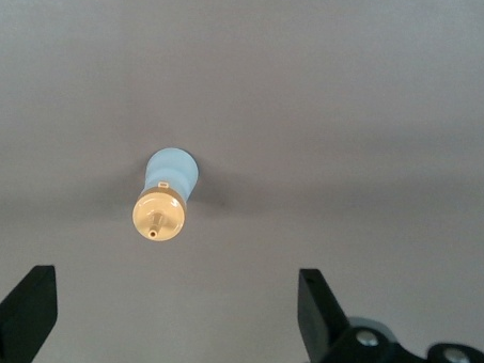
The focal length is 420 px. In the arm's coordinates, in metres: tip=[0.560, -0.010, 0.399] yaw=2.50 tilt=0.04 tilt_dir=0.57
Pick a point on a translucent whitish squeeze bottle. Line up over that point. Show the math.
Translucent whitish squeeze bottle: pixel (173, 168)
Spot straight below the gripper: (201, 124)
Offset right in the image ≈ -0.032 m
Offset up in the image ≈ -0.042 m
Image right, in the arm's axes = (cos(yaw), sin(yaw)) = (cos(2.50), sin(2.50)) = (-0.801, 0.598)
Image up, in the arm's axes = (-sin(yaw), cos(yaw)) = (-0.598, -0.801)
Move = offset right × image right + offset up × image up = -0.032 × (-0.801, 0.598) + (-0.042) × (-0.598, -0.801) = (0.051, 0.015) m
New position = tip + move = (0.560, -0.010) + (0.051, 0.015) = (0.611, 0.005) m
Distance to move = √(0.051² + 0.015²) = 0.053 m
Lined up to begin with (within 0.02 m)? 0.053 ≥ 0.02, so no
